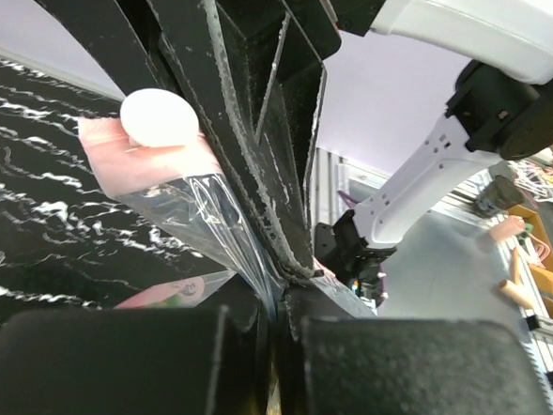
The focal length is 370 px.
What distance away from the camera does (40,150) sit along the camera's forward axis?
549mm

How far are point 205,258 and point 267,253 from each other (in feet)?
1.55

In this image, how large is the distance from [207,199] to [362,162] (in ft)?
2.62

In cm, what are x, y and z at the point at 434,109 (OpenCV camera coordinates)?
(32.0, -19.9, 73.5)

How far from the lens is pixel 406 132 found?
0.78 metres

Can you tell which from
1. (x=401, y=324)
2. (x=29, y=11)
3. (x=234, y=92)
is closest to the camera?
(x=401, y=324)

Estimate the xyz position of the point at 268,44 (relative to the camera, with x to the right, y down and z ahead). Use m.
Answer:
(-0.003, -0.050, 0.113)

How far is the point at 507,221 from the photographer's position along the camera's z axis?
89.1 cm

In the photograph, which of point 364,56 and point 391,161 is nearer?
point 364,56

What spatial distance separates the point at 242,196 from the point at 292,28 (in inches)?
2.47

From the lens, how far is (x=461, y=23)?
23.6 centimetres

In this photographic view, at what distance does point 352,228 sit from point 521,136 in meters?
0.25

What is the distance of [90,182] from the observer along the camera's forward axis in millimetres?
551

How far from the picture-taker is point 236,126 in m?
0.09

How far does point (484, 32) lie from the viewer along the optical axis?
24.6 cm

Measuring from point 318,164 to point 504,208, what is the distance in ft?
1.60

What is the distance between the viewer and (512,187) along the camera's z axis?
2.965ft

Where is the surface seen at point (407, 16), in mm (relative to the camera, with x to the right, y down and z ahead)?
(81, -117, 221)

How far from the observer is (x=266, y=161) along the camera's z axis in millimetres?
95

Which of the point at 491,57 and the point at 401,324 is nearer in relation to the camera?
the point at 401,324

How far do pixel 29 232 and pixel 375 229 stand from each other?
1.476 feet

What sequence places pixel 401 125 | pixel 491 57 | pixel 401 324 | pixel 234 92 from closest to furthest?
pixel 401 324 → pixel 234 92 → pixel 491 57 → pixel 401 125
